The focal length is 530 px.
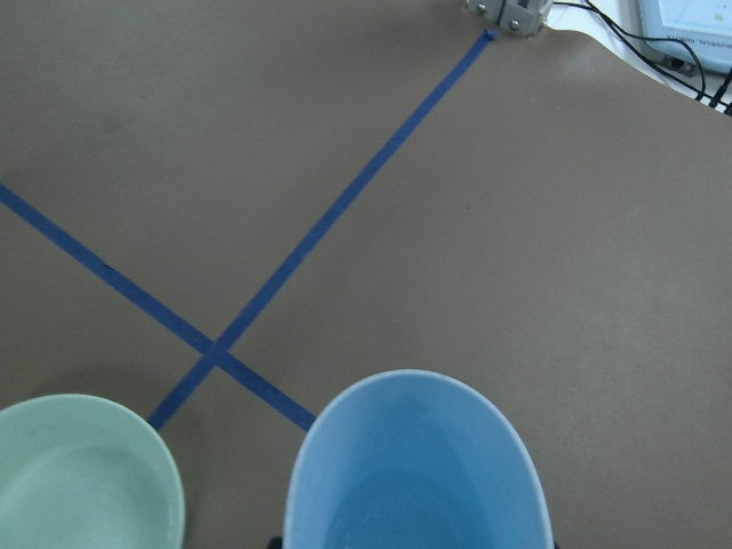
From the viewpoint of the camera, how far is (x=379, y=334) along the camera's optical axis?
32.7 centimetres

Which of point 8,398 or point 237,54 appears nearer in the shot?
point 8,398

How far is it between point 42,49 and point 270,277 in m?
0.287

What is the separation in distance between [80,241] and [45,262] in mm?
24

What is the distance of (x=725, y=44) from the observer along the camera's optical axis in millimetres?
595

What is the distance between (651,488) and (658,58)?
49.5 centimetres

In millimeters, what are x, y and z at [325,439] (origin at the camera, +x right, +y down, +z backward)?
(-12, 50, -159)

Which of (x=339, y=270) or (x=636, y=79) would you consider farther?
(x=636, y=79)

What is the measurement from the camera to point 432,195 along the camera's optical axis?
38.0 centimetres

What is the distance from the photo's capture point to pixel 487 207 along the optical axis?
1.238ft

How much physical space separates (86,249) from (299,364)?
16.1 centimetres

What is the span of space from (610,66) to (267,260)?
340 millimetres

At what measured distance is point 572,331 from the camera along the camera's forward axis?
0.336 m

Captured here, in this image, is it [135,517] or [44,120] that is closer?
[135,517]

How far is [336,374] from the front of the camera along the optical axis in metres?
0.314

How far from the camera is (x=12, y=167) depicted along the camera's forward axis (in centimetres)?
37.1

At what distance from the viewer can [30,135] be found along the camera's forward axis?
1.264 ft

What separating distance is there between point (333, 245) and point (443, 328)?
92 millimetres

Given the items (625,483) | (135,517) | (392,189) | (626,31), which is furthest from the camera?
(626,31)

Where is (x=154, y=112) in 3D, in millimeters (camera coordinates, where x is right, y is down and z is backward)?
(-161, -122, -403)

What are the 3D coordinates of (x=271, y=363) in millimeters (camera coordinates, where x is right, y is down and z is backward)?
(-56, 54, -315)

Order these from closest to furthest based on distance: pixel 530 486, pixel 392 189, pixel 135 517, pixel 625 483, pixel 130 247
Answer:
1. pixel 530 486
2. pixel 135 517
3. pixel 625 483
4. pixel 130 247
5. pixel 392 189

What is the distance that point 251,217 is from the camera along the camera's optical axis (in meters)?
0.362
